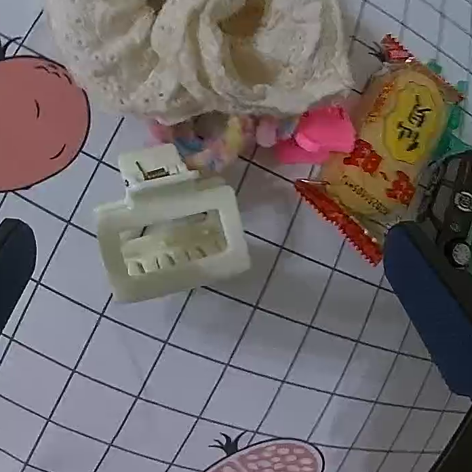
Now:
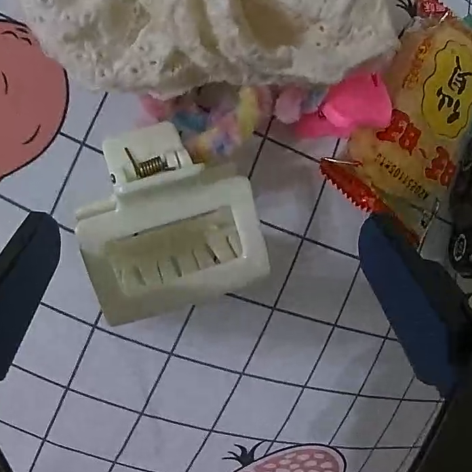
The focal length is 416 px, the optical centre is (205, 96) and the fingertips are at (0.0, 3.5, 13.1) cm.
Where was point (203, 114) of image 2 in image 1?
[198, 140]
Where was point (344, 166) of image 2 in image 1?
[316, 186]
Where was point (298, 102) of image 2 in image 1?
[274, 129]
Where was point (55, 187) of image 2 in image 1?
[76, 195]
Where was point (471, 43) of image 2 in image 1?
[432, 83]
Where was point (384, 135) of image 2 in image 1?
[349, 160]
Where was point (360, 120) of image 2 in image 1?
[327, 146]
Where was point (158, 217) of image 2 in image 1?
[160, 215]
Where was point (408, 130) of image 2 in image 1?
[370, 156]
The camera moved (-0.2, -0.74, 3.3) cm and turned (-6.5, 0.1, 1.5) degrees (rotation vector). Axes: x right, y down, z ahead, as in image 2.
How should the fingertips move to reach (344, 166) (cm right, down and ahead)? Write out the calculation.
Match in image 1: (316, 186)
Lens distortion: small
Corrected for the turn = (316, 186) rotated by (6.5, -0.1, -1.5) degrees = (315, 135)
Parallax in y = 135 - 166 = -31 px
Pixels from centre = 135 - 96 = 39 px
Depth = (focal length · move down - pixels from centre · move ahead) / parallax = (416 · (-0.74) - 39 · 3.3) / (-31) = (-307.84 - 128.7) / (-31) = -436.54 / (-31) = 14.1 cm
Right of the camera ≈ 4.9 cm
Down from the camera ≈ 2.5 cm
Offset = (right, down, depth) - fingertips = (4.9, 2.5, 14.1) - (0.0, 3.5, 13.1) = (4.9, -1.0, 1.0) cm
Is that point where the fingertips would close? maybe
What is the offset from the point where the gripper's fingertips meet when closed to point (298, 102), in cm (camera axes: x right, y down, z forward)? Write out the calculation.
Match in image 1: (274, 129)
Lens distortion: small
Corrected for the turn = (274, 129) rotated by (6.5, -0.1, -1.5) degrees = (273, 80)
Parallax in x = 273 - 298 = -25 px
Pixels from centre = 273 - 205 = 68 px
Depth = (focal length · move right - pixels from centre · move ahead) / parallax = (416 · (-0.2) - 68 · 3.3) / (-25) = (-83.2 - 224.4) / (-25) = -307.6 / (-25) = 12.3 cm
Right of the camera = (x - centre x) · depth / focal length = (298 - 205) · 12.3 / 416 = 2.7 cm
Down from the camera = (y - centre y) · depth / focal length = (102 - 96) · 12.3 / 416 = 0.2 cm
Offset = (right, down, depth) - fingertips = (2.7, 0.2, 12.3) - (0.0, 3.5, 13.1) = (2.7, -3.3, -0.8) cm
Is that point where the fingertips would close? no
